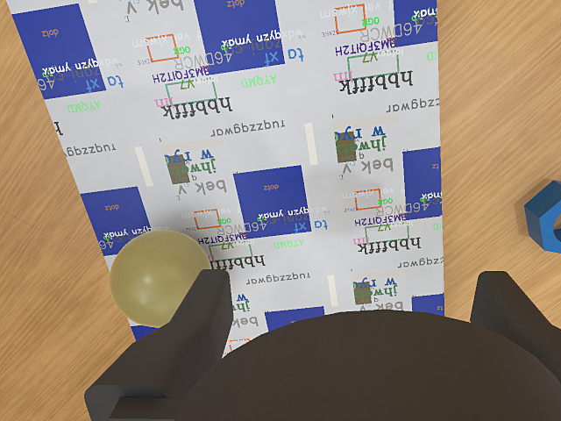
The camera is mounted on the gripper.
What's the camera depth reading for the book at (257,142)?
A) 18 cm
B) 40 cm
A)
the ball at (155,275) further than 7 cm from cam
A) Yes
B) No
A)
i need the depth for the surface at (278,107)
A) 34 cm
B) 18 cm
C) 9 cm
B)
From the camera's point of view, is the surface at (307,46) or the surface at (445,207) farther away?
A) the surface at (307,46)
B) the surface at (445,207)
B)
